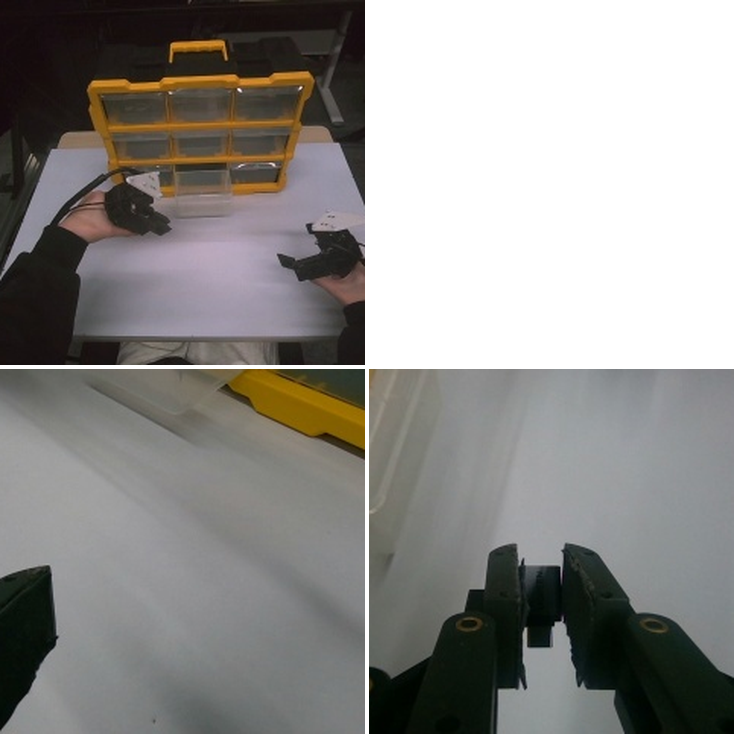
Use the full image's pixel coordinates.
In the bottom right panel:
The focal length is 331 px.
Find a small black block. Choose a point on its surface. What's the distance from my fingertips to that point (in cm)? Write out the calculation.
Where the fingertips would meet: pixel (540, 573), depth ≈ 11.4 cm
Small black block: pixel (541, 600), depth ≈ 9.3 cm
Ahead = object depth - fingertip depth = 9.3 - 11.4 = -2.1 cm
Right of the fingertips ≈ -0.1 cm
Down from the fingertips ≈ 0.6 cm
Distance = √(ahead² + right² + down²) = √((-2.1)² + (-0.1)² + 0.6²) = 2.2 cm
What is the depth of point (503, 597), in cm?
7.8
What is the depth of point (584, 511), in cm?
23.5
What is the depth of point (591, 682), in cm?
7.9
